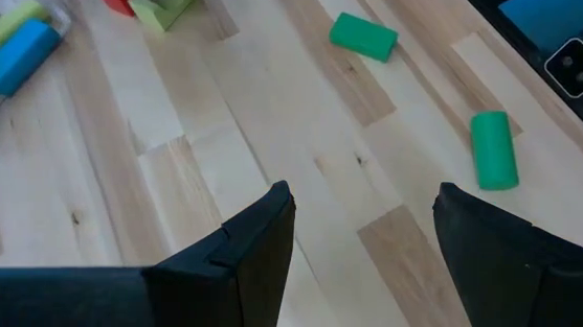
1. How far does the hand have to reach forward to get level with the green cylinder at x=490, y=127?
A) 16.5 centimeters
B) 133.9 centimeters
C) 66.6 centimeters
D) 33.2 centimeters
A) 16.5 centimeters
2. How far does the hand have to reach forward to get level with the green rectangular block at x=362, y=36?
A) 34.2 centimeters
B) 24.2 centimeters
B) 24.2 centimeters
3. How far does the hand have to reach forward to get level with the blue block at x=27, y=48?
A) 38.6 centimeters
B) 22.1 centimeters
B) 22.1 centimeters
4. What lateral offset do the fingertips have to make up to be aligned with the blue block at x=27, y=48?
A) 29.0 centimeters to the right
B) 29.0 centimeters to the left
B) 29.0 centimeters to the left
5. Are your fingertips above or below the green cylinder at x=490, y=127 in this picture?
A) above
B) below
B) below
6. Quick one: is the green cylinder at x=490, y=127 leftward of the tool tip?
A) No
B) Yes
A) No
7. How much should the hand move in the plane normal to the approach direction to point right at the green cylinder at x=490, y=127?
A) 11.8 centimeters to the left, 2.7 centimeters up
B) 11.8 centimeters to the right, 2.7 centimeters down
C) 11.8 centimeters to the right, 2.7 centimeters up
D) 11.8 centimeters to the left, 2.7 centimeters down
B) 11.8 centimeters to the right, 2.7 centimeters down
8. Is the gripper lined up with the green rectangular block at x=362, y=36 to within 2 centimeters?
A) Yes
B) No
B) No
